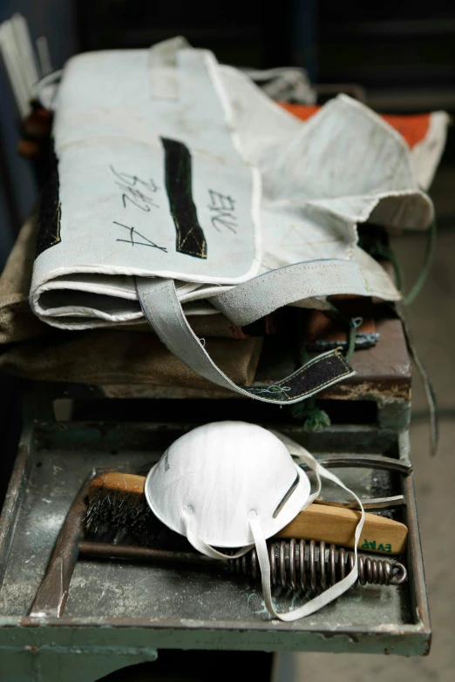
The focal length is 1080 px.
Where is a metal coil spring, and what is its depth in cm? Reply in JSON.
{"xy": [316, 569], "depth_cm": 85.4}
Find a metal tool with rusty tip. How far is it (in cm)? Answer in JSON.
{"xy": [283, 562], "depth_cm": 85.3}
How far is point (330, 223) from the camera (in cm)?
104.8
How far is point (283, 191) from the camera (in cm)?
115.7
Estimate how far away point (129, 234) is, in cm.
94.5
